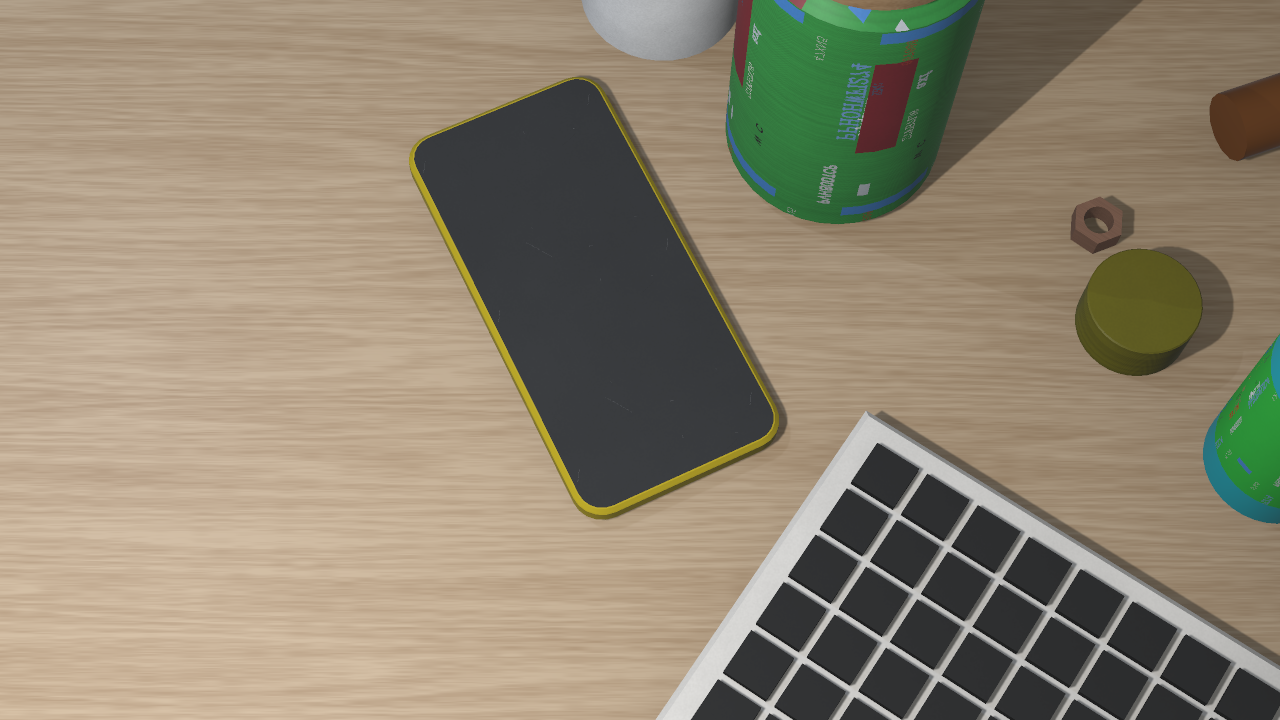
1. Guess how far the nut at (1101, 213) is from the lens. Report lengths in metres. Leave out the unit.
0.709
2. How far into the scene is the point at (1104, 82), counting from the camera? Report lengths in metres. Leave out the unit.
0.735
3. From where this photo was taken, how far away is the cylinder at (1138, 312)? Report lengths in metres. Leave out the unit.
0.677
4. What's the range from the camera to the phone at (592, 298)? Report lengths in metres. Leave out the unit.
0.689
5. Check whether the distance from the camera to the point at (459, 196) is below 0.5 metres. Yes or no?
no
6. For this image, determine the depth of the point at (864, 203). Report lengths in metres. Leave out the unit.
0.692
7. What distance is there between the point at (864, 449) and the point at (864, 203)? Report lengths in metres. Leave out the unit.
0.088
